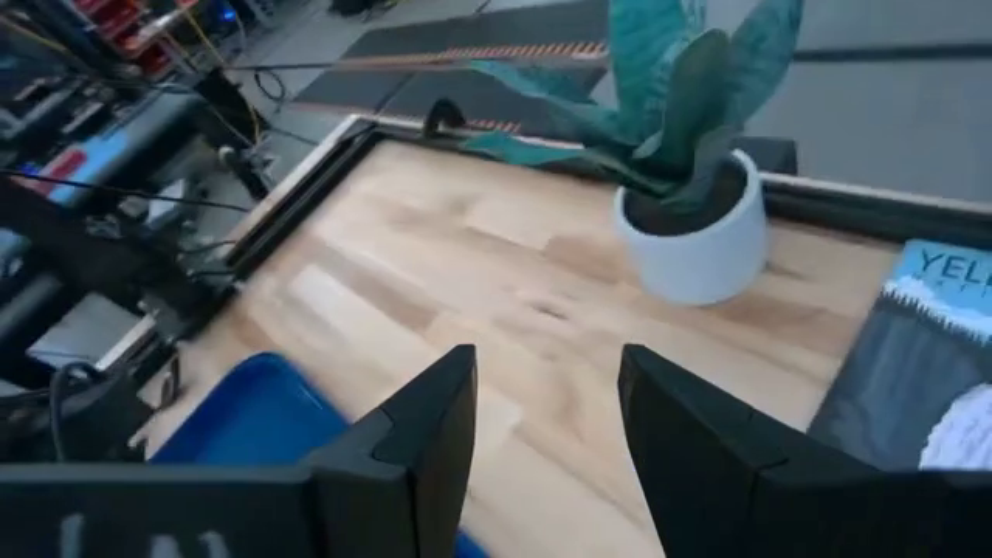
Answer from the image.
Query: What is the depth gap between the gripper fingertips and the book, along the approach direction only in millimetres? Reply in plain English.
Result: 139 millimetres along the approach axis.
Query: What is the depth gap between the gripper fingertips and the potted plant, along the approach direction only in millimetres? Reply in plain English.
Result: 124 millimetres along the approach axis.
Query: What is the depth gap between the gripper fingertips and the white plant pot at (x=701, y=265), along the approach direction only in millimetres? Reply in plain English.
Result: 230 millimetres along the approach axis.
